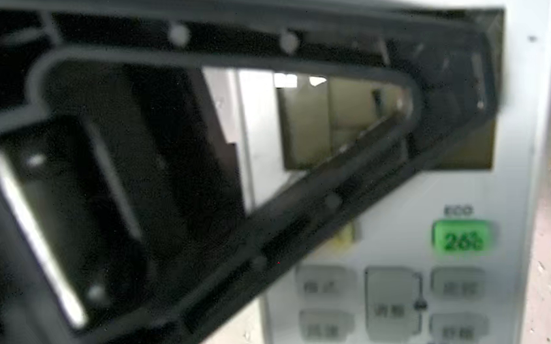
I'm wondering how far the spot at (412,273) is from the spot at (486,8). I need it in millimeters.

Approx. 44 millimeters.

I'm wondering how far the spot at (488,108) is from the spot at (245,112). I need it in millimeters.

Approx. 38 millimeters.

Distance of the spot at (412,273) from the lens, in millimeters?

Approx. 77 millimeters.

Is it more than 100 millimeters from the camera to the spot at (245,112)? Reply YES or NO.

NO.

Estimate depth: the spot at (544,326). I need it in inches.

Approx. 7.5 inches.

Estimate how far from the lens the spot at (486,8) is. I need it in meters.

Approx. 0.057 meters.

